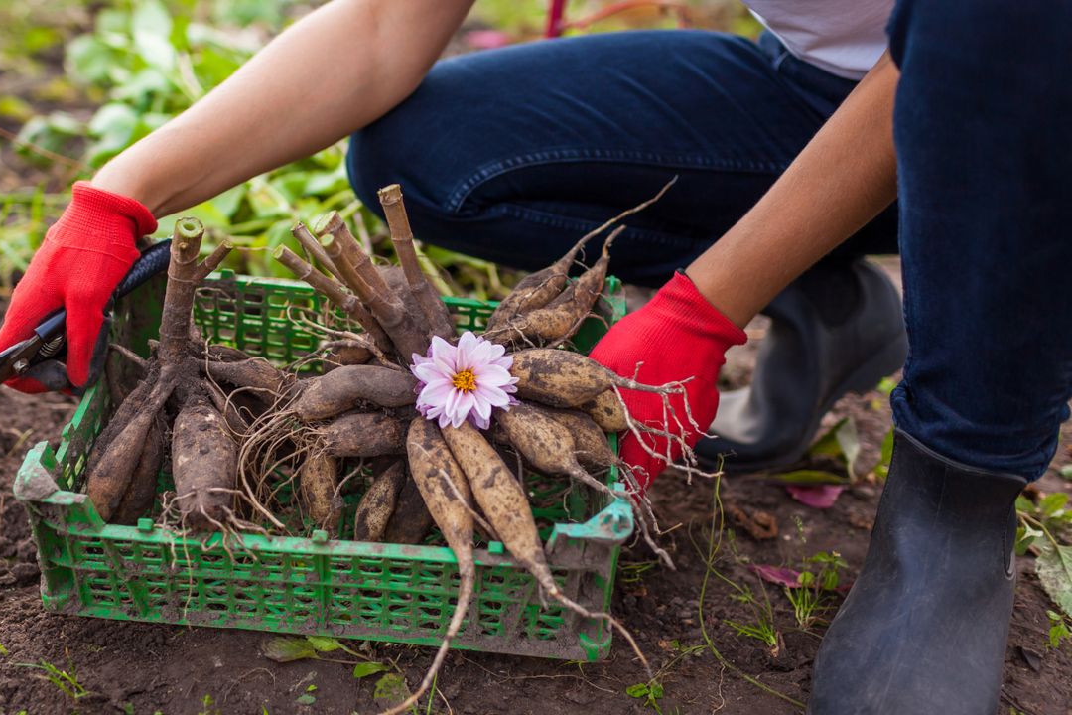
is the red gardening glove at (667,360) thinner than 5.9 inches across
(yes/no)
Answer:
yes
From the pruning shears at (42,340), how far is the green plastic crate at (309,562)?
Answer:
~10.5 inches
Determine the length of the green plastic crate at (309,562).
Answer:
~16.6 inches
